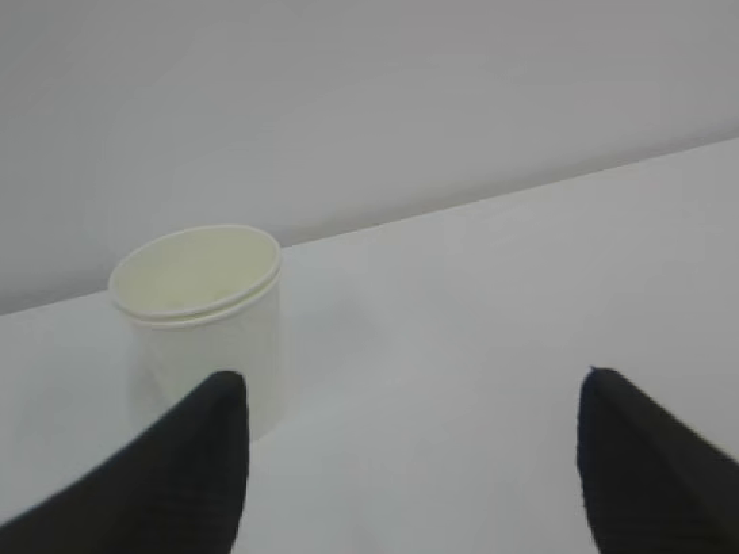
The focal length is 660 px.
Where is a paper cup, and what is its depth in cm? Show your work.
Position in the image: (186, 310)
Edges: (134, 334), (279, 330)
Apparent span = √((279 - 134)² + (334 - 330)²) = 145 px
Real span ≈ 5.6 cm
Depth = focal length × real span / apparent span = 660 × 5.6 / 145 = 25.5 cm
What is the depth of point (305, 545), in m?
0.252
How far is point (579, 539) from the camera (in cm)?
24.6
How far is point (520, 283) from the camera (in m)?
0.394
